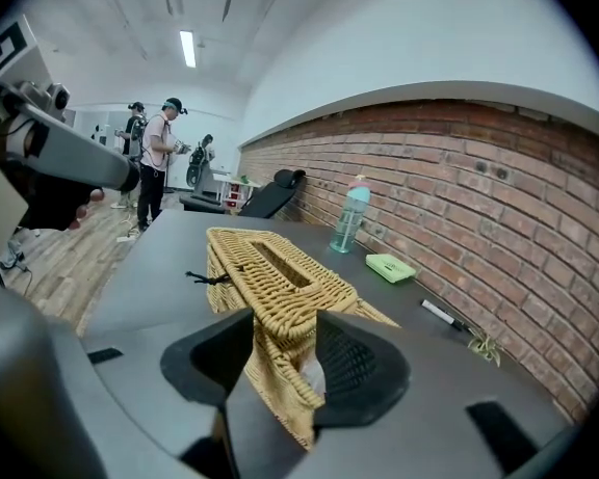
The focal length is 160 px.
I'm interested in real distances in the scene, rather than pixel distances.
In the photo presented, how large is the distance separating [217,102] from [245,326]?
16.252ft

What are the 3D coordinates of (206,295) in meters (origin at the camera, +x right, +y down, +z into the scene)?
(-0.152, 0.094, 0.225)

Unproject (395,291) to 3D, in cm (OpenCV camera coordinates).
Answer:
(27.8, 15.0, 40.8)

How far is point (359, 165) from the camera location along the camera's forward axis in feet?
2.444

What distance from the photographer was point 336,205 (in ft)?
2.898

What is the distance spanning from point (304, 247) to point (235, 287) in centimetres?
39.8

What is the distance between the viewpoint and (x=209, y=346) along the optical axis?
0.185ft

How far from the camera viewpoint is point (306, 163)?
3.795ft

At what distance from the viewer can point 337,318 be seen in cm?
8.7

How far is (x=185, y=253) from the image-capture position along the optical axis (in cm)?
30.3

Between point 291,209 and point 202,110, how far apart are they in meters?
4.113

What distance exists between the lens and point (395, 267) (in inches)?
18.94

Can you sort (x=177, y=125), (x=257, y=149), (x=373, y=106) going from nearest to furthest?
(x=373, y=106)
(x=257, y=149)
(x=177, y=125)

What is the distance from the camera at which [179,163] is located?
125.79 inches

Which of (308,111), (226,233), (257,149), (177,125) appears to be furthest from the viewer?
(177,125)

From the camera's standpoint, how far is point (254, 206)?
120.6 cm

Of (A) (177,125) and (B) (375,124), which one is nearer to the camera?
(B) (375,124)

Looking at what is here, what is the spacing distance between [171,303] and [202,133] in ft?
15.396

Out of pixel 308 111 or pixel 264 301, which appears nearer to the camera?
pixel 264 301

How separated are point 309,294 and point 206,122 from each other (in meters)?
4.835

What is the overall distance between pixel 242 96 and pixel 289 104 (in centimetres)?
344.8

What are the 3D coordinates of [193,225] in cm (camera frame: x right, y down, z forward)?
(-33.1, -4.2, 43.0)

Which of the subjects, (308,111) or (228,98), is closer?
(308,111)
